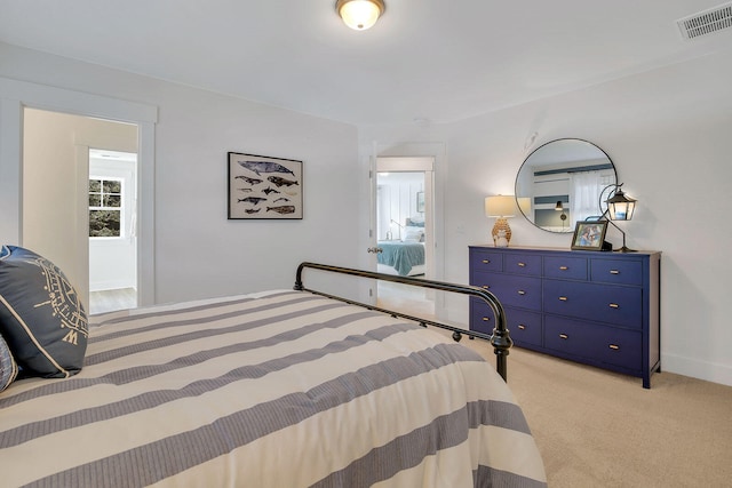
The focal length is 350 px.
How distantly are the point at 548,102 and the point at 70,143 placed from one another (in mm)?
4984

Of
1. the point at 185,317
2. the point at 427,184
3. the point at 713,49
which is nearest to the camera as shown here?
the point at 185,317

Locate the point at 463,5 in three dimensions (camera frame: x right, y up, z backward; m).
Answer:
(0.55, 1.34, -1.98)

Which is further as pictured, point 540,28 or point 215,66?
point 215,66

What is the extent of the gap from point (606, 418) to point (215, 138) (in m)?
3.60

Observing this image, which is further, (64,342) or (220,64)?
(220,64)

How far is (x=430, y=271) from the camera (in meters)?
4.86

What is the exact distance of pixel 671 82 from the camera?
2.73 m

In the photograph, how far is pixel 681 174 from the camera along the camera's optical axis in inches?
107

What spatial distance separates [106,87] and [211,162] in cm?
89

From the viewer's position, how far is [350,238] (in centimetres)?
417

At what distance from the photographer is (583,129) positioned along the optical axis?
317 cm

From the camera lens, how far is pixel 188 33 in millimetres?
2270

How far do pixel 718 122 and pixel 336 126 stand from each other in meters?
3.28

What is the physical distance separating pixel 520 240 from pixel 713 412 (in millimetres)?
1900

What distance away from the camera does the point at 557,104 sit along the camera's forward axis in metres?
3.32

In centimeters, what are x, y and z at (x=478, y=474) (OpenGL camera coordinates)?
(36, -74, -114)

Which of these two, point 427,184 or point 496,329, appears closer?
point 496,329

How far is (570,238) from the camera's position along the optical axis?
327cm

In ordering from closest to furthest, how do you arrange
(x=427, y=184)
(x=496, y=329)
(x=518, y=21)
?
(x=496, y=329), (x=518, y=21), (x=427, y=184)

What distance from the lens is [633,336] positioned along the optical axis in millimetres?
2572

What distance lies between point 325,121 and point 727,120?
340 centimetres

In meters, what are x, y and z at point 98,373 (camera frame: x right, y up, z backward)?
(-0.74, -0.36, -0.98)
